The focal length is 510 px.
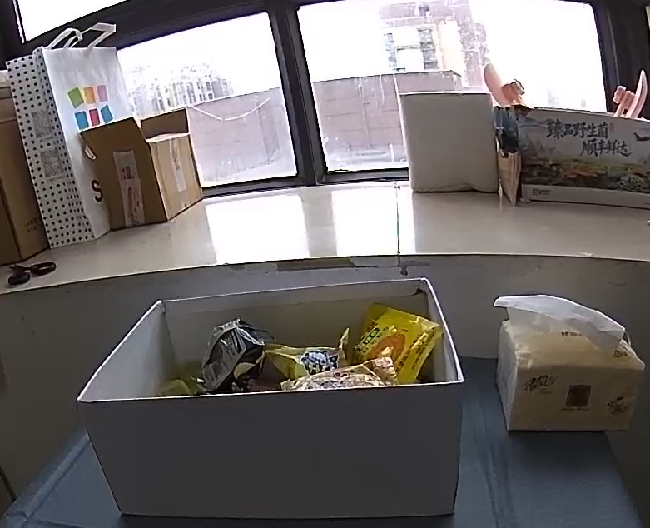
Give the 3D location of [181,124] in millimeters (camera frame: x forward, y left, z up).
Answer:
(1100, 303, 326)

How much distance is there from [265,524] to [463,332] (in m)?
0.333

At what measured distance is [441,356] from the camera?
411 millimetres

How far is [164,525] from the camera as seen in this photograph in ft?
1.202

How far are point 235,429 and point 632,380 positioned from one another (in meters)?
0.365

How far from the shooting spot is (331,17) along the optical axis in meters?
1.039

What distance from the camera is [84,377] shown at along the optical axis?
68.8 centimetres

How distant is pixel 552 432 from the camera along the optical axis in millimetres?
447

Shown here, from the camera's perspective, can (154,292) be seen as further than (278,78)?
No

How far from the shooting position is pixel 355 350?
0.492m

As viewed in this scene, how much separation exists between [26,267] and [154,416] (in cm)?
58.4

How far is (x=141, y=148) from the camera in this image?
898 millimetres

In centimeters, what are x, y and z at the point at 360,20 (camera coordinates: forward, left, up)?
(103.4, -10.0, 53.7)

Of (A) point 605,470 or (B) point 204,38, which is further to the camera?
(B) point 204,38

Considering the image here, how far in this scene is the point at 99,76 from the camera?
0.992m

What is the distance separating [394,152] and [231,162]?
36.6 cm

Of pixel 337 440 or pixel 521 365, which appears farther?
pixel 521 365

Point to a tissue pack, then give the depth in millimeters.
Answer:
[568,379], 427 millimeters
